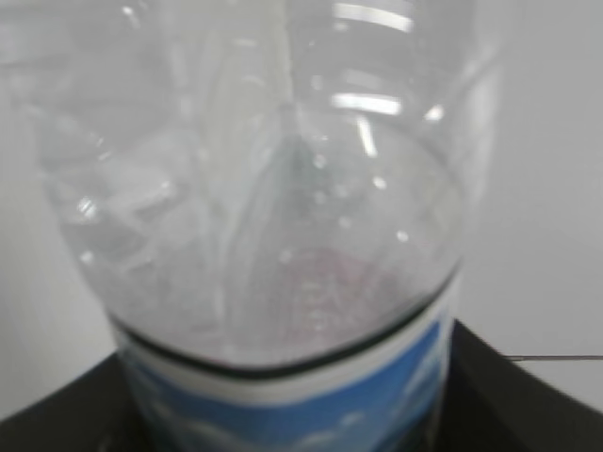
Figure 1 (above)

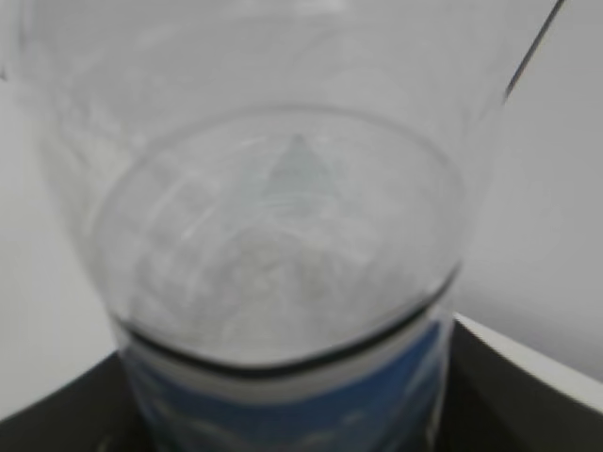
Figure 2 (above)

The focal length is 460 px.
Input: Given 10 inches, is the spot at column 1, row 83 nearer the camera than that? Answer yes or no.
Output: No
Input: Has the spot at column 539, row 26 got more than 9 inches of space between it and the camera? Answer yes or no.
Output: Yes
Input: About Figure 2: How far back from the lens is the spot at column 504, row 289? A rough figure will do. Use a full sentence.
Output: The spot at column 504, row 289 is at a depth of 14 inches.
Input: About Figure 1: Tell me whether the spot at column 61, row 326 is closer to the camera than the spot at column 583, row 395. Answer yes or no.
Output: Yes
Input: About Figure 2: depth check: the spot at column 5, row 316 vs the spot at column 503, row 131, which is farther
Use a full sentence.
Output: From the camera's viewpoint, the farther of the spot at column 5, row 316 and the spot at column 503, row 131 is the spot at column 503, row 131.
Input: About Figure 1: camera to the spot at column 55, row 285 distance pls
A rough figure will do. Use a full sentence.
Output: The photo places the spot at column 55, row 285 at a depth of 9 inches.
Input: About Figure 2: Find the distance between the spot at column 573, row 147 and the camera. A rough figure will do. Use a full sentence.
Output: The z-distance from the camera to the spot at column 573, row 147 is 12 inches.
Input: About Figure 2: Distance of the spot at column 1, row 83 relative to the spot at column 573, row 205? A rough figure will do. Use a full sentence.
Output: Measured point to point, the spot at column 573, row 205 and the spot at column 1, row 83 are 19 inches apart.
